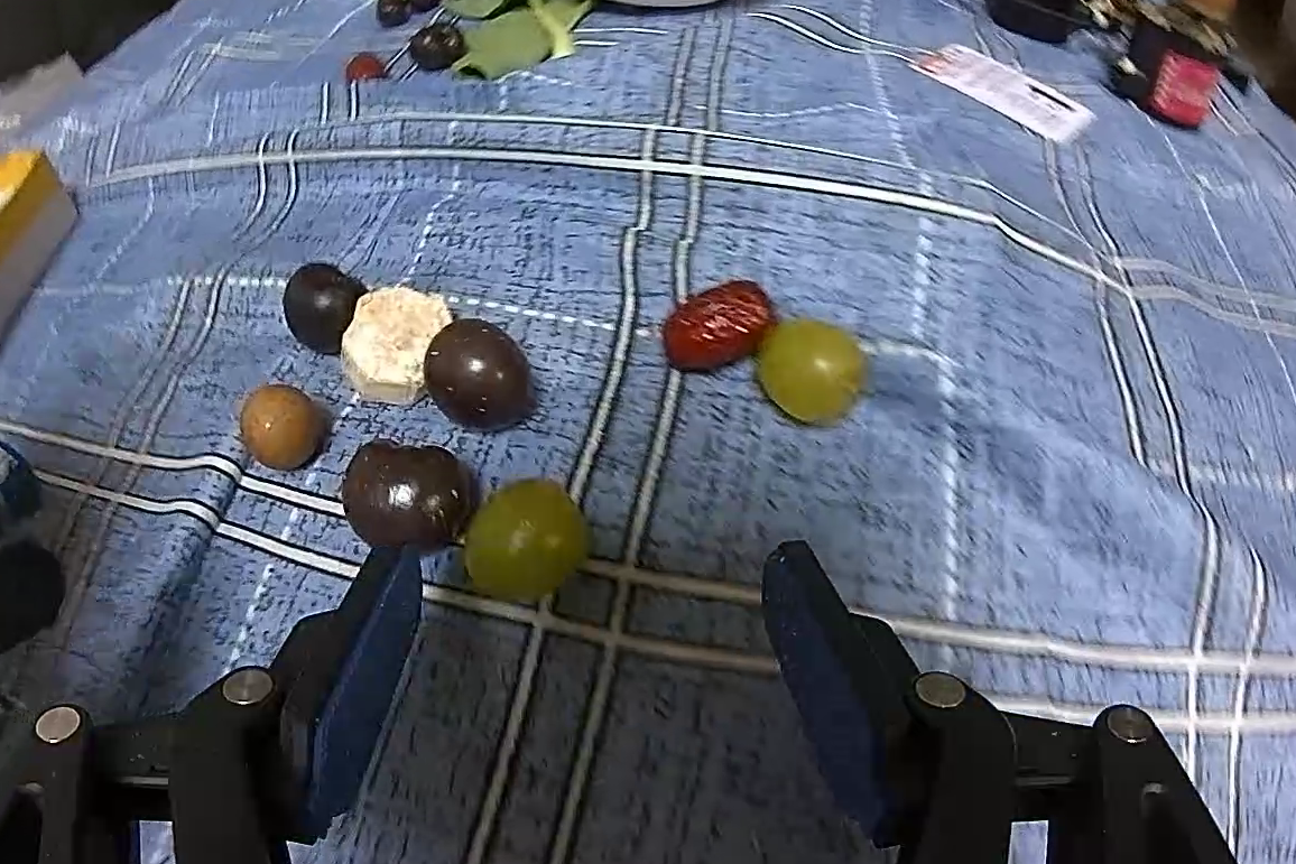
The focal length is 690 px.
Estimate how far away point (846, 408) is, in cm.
15.6
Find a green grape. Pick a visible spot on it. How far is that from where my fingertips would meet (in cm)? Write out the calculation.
Where the fingertips would meet: pixel (594, 559), depth ≈ 12.9 cm
Green grape: pixel (527, 537), depth ≈ 13.1 cm
Ahead = object depth − fingertip depth = 13.1 − 12.9 = 0.2 cm
Right of the fingertips ≈ -1.3 cm
Down from the fingertips ≈ -0.4 cm
Distance = √(ahead² + right² + down²) = √(0.2² + (-1.3)² + (-0.4)²) = 1.4 cm
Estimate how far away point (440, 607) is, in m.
0.14
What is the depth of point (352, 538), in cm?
15.5
